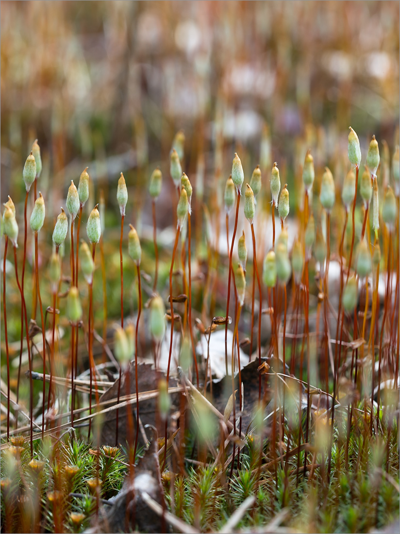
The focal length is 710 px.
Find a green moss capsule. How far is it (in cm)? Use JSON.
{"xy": [375, 207], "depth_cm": 10.9}
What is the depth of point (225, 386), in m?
0.12
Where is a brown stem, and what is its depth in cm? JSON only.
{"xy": [171, 336], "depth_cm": 10.3}
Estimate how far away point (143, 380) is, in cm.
11.9
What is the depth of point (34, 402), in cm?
12.9
